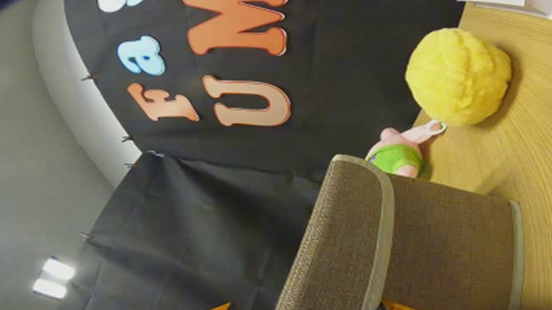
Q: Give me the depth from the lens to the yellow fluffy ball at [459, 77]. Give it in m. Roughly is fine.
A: 0.24 meters.
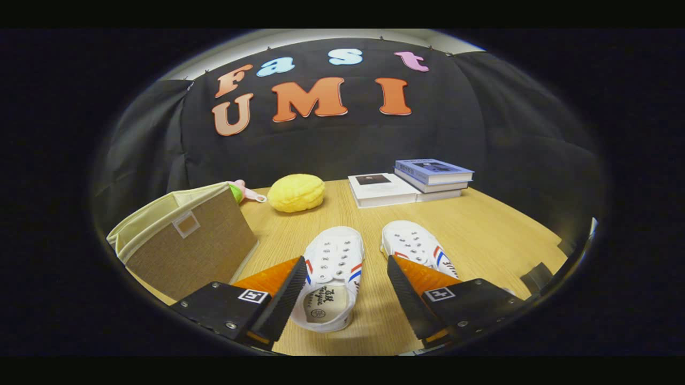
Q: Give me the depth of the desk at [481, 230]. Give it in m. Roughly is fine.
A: 0.28 meters.
